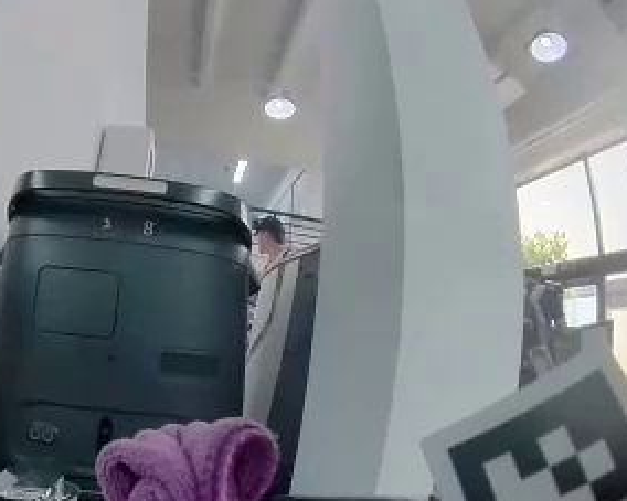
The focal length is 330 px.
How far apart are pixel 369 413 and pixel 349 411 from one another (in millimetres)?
48

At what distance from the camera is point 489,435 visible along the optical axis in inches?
3.56

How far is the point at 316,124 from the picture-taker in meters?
5.87

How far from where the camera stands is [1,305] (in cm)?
43.2

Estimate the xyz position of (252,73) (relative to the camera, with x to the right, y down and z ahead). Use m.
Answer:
(-0.755, -2.711, 5.081)

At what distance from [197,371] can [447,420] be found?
414 millimetres

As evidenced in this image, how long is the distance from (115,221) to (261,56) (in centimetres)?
516.2

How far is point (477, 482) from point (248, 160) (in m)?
6.27

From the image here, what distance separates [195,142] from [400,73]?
568.3 centimetres

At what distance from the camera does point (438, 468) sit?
0.09m

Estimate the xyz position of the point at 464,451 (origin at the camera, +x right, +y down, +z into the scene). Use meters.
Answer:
(0.049, 0.055, 0.091)

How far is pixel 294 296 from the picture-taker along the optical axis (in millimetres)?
945

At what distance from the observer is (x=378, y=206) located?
1.511 ft

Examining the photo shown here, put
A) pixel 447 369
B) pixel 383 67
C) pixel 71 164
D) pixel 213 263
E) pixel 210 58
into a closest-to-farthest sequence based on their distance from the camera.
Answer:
1. pixel 447 369
2. pixel 383 67
3. pixel 213 263
4. pixel 71 164
5. pixel 210 58

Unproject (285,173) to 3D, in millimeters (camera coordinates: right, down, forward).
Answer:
(-462, -1416, 6390)

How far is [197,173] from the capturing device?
584.8cm

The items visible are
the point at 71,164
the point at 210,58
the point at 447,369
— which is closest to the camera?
the point at 447,369

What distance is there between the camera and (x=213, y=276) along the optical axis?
0.62 metres

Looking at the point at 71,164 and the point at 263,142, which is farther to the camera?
the point at 263,142

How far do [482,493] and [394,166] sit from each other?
396 millimetres

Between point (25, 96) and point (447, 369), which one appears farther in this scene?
point (25, 96)

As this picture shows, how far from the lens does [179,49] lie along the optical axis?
4.42m
